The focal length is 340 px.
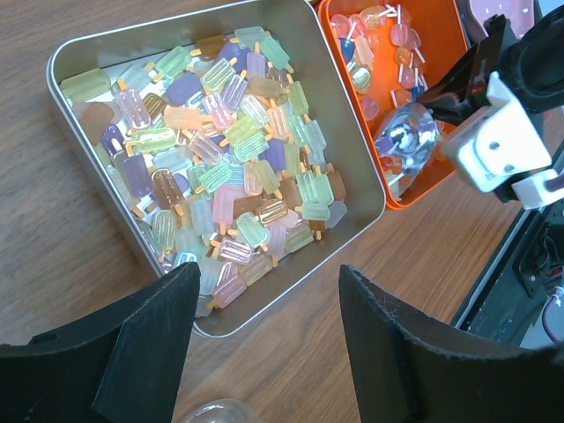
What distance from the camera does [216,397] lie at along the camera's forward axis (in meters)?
0.263

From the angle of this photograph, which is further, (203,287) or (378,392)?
(203,287)

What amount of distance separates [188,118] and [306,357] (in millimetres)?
226

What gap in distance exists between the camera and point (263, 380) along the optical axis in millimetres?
286

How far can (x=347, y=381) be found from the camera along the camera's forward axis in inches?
13.23

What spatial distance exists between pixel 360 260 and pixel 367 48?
0.215 m

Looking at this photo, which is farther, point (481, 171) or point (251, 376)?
point (251, 376)

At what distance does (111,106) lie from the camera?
0.730 ft

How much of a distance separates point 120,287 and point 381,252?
0.251 m

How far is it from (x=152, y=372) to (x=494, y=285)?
1.680 ft

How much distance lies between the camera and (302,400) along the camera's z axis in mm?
307

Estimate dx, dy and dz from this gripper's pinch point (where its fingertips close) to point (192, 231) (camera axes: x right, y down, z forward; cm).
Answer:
(-6.1, -1.2, 10.0)

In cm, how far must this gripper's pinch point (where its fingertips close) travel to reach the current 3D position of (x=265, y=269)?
13.2

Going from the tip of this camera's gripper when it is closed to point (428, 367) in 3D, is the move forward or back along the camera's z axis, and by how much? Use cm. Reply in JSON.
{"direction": "back", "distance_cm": 8.9}

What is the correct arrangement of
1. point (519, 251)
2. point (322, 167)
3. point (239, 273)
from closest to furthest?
1. point (239, 273)
2. point (322, 167)
3. point (519, 251)

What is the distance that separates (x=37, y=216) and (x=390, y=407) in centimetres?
22.1

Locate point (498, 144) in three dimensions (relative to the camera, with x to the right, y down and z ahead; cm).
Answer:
(13.0, -4.3, 21.0)

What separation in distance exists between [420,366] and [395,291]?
332mm

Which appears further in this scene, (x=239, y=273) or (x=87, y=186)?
(x=239, y=273)

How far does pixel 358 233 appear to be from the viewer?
0.899 ft

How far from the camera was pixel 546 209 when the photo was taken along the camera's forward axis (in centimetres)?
56.9

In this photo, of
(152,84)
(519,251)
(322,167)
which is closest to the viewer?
(152,84)

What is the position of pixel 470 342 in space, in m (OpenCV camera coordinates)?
(0.037, 0.026, 0.070)

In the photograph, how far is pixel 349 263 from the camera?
34.1cm

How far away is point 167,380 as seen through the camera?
109mm

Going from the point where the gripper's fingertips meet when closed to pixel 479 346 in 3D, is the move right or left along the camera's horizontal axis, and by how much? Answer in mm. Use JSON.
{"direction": "right", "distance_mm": 45}

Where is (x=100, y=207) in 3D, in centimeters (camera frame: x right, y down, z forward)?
(-12.3, -0.5, 22.5)
